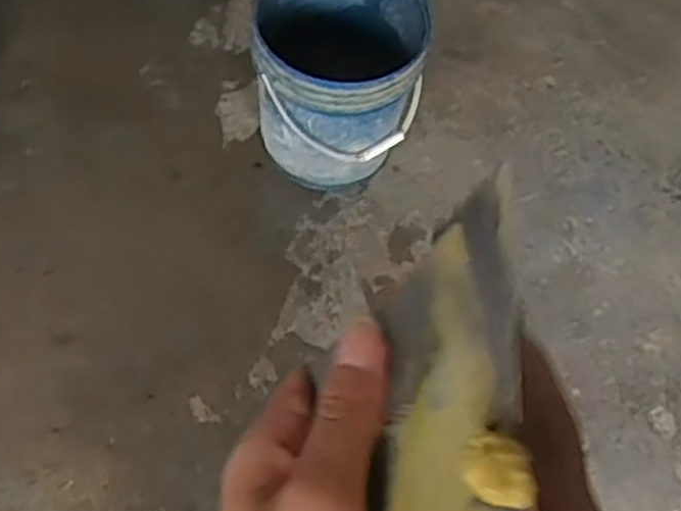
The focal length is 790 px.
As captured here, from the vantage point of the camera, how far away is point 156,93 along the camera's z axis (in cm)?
156.8

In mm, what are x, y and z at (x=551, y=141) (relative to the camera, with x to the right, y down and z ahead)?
(422, -230, 1601)

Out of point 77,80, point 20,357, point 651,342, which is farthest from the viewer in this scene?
point 77,80

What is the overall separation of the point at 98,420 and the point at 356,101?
26.38 inches

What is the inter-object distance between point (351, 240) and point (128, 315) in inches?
16.68

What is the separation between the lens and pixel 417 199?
1.528 meters

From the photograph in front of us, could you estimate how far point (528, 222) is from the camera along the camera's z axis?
1.570 metres

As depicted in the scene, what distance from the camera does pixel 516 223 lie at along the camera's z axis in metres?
1.557

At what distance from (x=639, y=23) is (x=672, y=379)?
87.1 cm

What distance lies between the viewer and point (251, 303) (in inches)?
53.85

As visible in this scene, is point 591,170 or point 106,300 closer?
point 106,300

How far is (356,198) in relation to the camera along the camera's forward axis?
1486 millimetres

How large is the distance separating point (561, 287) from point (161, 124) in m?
0.844

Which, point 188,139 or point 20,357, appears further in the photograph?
point 188,139

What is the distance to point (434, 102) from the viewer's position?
1639 mm

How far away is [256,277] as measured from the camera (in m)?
1.399

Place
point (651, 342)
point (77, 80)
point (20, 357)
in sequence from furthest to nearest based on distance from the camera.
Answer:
point (77, 80) → point (651, 342) → point (20, 357)

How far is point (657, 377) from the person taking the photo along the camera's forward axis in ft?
4.567

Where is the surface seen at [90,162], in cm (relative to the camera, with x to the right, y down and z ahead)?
(-47.1, -17.5, 145.4)

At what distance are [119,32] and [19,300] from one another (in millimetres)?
648

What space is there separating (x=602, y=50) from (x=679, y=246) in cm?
49.2

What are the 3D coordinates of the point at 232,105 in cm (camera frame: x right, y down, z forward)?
(-21.5, -29.8, 154.6)

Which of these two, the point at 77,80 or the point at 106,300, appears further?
the point at 77,80
